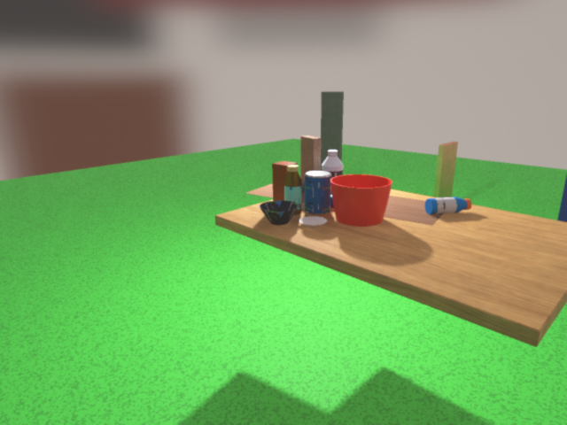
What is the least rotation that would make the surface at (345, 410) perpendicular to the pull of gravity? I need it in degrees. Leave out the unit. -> 0
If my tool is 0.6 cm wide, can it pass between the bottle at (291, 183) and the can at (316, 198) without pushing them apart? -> yes
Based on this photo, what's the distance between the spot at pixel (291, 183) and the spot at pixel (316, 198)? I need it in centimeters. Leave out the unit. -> 8.1
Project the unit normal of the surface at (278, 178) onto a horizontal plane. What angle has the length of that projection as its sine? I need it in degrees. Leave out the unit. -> 90
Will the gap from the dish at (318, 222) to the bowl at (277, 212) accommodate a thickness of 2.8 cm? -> no
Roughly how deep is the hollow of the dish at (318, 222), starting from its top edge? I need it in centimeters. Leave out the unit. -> 0.9
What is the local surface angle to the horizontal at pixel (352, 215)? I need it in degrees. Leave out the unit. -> 79
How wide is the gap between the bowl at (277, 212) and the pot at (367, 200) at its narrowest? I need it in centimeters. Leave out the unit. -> 9.0
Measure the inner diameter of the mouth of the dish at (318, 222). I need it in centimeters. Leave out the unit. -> 6.9
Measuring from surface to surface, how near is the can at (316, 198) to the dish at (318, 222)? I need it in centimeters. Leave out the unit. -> 4.5
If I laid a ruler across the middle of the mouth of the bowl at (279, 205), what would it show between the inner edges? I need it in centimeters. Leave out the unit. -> 10.1
